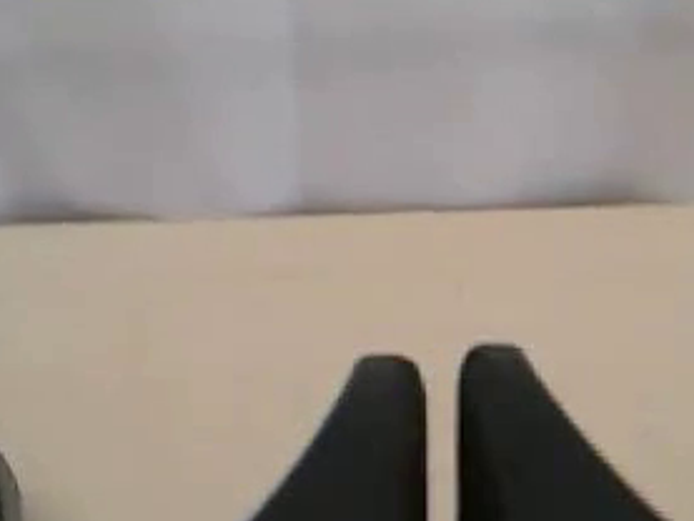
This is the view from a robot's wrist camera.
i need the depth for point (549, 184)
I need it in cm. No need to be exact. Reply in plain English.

The camera is separated from point (549, 184) by 69 centimeters.

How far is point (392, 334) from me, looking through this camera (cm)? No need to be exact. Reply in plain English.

The distance from the camera to point (392, 334) is 63 centimeters.

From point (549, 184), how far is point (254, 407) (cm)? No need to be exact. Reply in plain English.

As the crow flies, point (549, 184) to point (254, 407) is 21 centimeters.

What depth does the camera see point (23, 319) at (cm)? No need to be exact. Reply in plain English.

The z-distance from the camera to point (23, 319) is 67 centimeters.

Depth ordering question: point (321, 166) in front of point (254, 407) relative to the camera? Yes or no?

No.

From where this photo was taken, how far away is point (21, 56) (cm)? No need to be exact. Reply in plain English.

In this image, the depth of point (21, 56) is roughly 66 centimeters.

